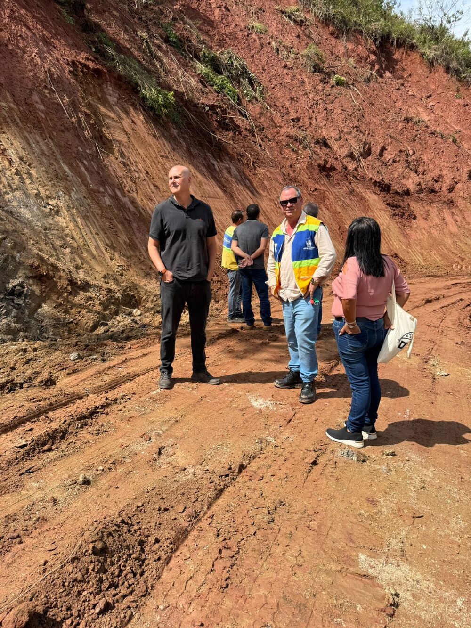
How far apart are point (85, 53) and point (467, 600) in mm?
12336

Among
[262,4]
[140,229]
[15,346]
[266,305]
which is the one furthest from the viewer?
[262,4]

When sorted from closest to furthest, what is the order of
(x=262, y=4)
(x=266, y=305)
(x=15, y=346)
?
1. (x=15, y=346)
2. (x=266, y=305)
3. (x=262, y=4)

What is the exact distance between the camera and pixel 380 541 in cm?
278

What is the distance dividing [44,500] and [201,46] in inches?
653

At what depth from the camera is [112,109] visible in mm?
10484

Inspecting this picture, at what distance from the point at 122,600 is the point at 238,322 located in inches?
226

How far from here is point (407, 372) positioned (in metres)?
5.76

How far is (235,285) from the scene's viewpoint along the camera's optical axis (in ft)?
26.0

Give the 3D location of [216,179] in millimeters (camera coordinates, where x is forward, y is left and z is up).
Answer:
(12328, 518, 3736)

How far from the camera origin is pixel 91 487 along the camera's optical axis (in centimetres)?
317

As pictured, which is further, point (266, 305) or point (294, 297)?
point (266, 305)

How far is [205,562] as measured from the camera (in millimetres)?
2574

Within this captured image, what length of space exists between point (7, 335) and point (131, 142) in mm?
6426

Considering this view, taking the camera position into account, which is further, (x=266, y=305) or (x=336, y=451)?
(x=266, y=305)

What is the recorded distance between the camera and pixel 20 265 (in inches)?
247

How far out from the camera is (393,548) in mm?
2729

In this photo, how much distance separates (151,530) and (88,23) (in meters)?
13.2

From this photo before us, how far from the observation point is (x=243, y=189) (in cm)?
1295

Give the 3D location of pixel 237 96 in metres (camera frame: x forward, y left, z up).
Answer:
(15.20, -0.06, 7.45)

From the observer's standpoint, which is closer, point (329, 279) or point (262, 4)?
point (329, 279)

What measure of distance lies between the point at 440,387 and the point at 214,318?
160 inches

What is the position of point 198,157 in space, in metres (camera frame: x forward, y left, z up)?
(12.28, 1.03, 4.35)
